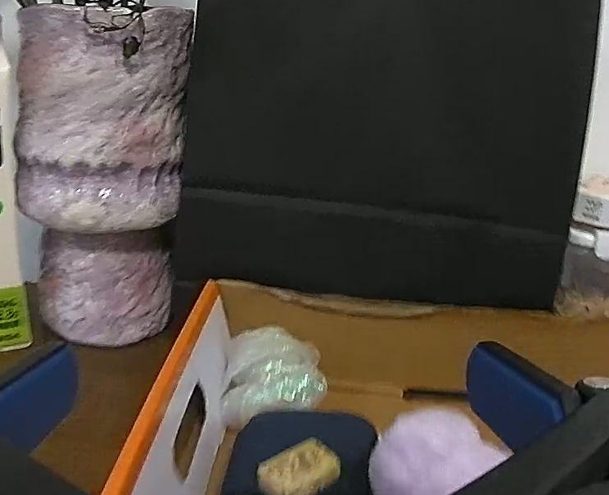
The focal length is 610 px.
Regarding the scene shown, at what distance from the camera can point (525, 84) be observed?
34.2 cm

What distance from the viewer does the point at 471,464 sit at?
0.221m

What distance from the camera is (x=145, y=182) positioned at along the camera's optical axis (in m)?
0.386

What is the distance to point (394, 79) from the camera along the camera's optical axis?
1.160 ft

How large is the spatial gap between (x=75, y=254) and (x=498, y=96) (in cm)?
29.6

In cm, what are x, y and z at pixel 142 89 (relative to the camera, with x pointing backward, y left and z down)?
(-36.2, 10.1, -9.7)

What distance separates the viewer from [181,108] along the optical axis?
0.391 m

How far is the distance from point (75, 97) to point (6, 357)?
7.46 inches

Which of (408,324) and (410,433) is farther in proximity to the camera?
(408,324)

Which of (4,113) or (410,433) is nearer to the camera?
(410,433)

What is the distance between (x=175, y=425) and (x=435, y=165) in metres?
0.215

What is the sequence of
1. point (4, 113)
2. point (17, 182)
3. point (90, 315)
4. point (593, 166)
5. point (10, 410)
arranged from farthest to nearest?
point (593, 166) > point (90, 315) > point (17, 182) > point (4, 113) > point (10, 410)

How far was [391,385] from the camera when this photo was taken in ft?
1.321

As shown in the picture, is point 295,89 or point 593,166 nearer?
point 295,89

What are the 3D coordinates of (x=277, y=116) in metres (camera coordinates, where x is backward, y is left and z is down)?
(-0.367, 0.016, -0.079)

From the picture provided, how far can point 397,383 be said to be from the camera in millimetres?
402

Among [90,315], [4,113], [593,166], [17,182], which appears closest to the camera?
[4,113]

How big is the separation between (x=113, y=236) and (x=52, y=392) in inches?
11.44

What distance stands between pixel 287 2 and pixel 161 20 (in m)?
0.080

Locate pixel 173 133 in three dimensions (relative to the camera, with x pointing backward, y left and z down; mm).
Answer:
(-390, 86, -75)

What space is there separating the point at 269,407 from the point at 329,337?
8.2 centimetres

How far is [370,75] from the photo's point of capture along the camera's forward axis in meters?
0.354

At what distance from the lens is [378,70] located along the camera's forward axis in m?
0.353
